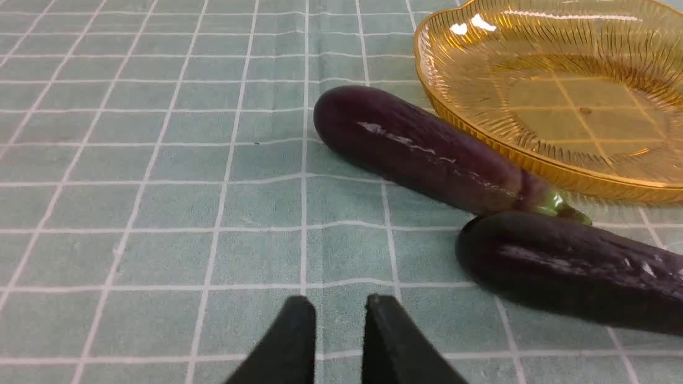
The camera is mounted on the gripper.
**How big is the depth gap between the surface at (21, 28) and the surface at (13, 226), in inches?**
6.9 in

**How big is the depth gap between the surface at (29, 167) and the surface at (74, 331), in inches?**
3.4 in

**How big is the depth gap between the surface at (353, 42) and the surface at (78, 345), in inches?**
8.9 in

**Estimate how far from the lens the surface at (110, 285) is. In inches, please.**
10.7 in

